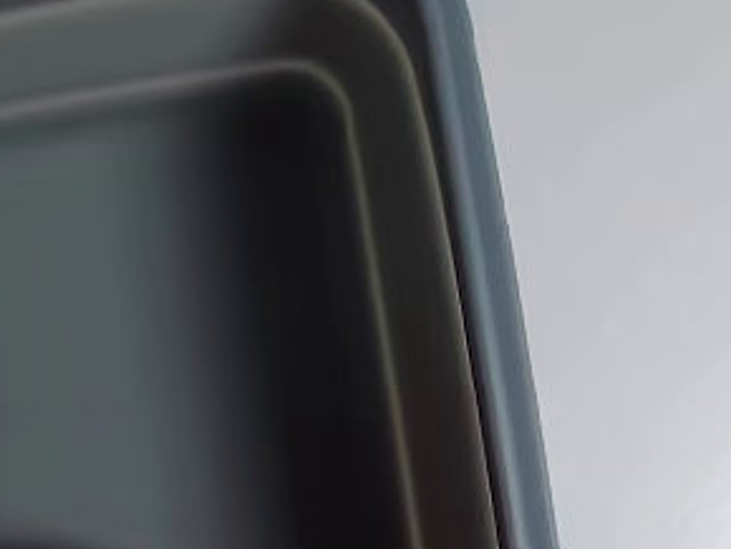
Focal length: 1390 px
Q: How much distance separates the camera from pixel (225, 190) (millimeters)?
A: 247
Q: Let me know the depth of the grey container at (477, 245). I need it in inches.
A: 7.5
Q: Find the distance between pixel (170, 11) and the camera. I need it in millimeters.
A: 209
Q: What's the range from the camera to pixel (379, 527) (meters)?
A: 0.240
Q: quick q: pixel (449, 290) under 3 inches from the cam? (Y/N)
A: N
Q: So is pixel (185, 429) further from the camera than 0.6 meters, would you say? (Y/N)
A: N
